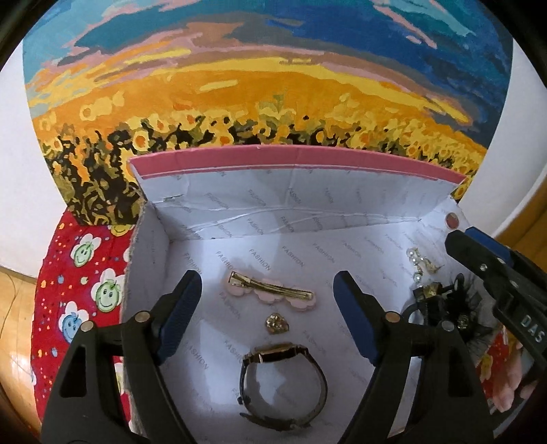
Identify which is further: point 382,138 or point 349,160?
point 382,138

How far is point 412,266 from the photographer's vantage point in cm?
16.9

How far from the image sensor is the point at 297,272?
16.1 centimetres

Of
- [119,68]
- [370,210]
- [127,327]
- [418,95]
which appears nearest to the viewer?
[127,327]

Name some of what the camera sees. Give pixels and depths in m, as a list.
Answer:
- open box (191, 218): 0.151 m
- watch (284, 383): 0.107 m
- pink hair clip (272, 289): 0.143 m

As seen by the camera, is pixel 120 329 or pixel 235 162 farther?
pixel 235 162

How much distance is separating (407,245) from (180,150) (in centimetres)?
21.9

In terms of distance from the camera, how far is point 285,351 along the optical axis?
103 mm

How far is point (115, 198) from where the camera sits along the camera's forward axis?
0.151m

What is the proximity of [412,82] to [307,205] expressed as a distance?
13.2cm

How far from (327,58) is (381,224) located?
0.548 ft

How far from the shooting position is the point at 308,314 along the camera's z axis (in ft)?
0.459

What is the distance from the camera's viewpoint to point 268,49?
93 mm

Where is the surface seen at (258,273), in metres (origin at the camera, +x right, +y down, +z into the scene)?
(-0.007, 0.042, 0.158)

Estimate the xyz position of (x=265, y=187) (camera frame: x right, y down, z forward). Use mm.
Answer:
(-1, -20, 136)

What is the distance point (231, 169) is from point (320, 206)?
0.260 ft

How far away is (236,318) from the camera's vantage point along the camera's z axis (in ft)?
0.442

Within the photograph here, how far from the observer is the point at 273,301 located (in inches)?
5.55
